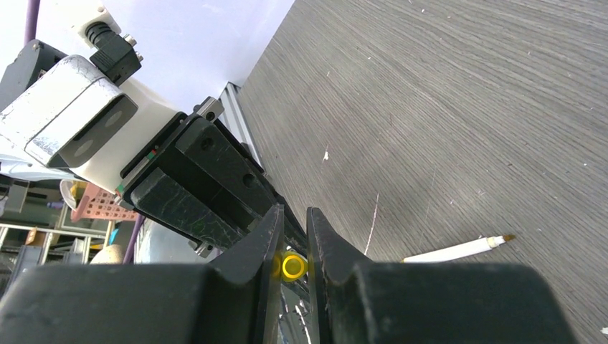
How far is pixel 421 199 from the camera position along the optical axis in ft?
0.89

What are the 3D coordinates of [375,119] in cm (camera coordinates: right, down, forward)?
(8.2, -6.1, 33.7)

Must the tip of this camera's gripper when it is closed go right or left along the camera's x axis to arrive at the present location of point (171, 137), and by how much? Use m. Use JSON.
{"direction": "left", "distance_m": 0.066}

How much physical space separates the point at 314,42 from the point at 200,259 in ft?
1.38

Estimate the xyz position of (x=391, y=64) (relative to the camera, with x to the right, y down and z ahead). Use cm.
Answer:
(10.1, -12.3, 33.9)

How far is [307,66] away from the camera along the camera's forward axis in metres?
0.47

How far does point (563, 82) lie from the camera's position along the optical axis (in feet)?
0.70

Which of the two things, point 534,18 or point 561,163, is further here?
point 534,18

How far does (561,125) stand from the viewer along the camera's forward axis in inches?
8.18

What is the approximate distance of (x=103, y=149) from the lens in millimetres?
157

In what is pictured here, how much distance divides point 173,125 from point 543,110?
249 mm

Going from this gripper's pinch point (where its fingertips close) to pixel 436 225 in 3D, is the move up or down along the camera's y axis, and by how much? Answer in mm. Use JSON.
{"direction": "down", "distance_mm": 23}

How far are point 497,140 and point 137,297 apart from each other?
0.876 ft

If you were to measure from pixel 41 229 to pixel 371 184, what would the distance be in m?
4.37

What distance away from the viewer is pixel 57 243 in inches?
149.17

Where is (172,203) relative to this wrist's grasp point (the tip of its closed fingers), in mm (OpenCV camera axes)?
(-64, -4, 13)

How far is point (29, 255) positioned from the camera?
3253 mm

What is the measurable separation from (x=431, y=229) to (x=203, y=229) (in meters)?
0.18

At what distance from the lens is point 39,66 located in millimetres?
176

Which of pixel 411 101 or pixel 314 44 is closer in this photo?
pixel 411 101

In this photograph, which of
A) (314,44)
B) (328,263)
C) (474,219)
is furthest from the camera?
(314,44)

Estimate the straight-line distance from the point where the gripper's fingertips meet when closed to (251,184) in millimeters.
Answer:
44

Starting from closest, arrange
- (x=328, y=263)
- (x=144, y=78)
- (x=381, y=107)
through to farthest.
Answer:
(x=328, y=263), (x=381, y=107), (x=144, y=78)

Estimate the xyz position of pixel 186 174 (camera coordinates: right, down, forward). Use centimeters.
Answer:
(-6.4, -0.1, 17.3)

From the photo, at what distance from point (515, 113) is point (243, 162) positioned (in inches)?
8.09

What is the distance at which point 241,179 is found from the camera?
178 mm
